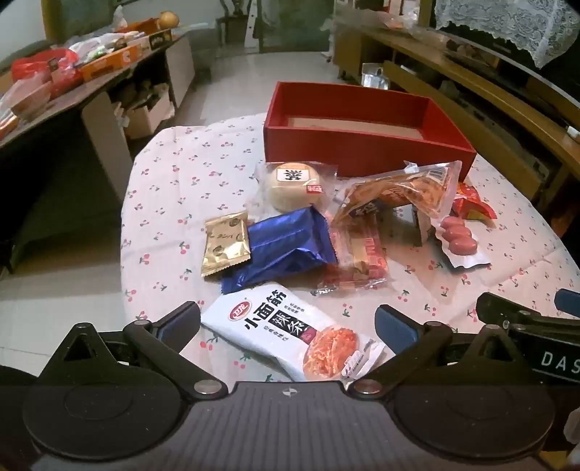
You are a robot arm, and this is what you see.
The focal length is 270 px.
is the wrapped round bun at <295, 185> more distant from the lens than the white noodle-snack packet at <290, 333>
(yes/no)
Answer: Yes
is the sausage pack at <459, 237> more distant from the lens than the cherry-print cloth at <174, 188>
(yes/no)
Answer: No
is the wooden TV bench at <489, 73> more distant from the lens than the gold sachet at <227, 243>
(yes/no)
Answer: Yes
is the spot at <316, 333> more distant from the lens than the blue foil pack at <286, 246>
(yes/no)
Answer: No
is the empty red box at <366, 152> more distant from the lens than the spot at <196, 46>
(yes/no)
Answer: No
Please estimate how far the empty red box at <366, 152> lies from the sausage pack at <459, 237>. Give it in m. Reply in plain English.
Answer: distance from the empty red box at <366, 152> to the sausage pack at <459, 237> is roughly 0.153 metres
